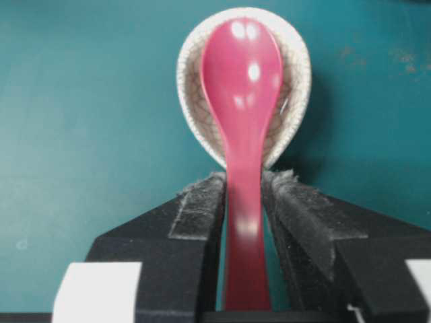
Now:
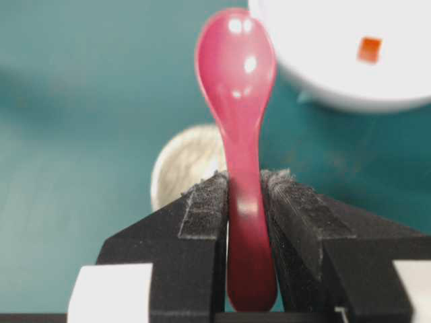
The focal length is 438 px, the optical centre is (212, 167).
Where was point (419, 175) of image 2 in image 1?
out of view
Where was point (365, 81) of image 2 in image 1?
out of view
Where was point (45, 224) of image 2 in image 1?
[47, 127]
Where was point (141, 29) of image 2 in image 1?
out of view
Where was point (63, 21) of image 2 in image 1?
out of view
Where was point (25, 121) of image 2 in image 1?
[23, 12]
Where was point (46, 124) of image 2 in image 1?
[48, 14]
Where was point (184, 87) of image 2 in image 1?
out of view
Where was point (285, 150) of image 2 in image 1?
[340, 44]
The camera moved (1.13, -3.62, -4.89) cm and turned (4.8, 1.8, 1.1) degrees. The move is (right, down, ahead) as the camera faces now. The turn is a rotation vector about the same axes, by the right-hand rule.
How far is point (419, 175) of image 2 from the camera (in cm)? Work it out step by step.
Same point in image 1: out of view, so can't triangulate
Estimated depth ~ 27.8 cm
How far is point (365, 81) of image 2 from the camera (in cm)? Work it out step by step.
Same point in image 1: out of view, so can't triangulate
Estimated depth ~ 30.2 cm
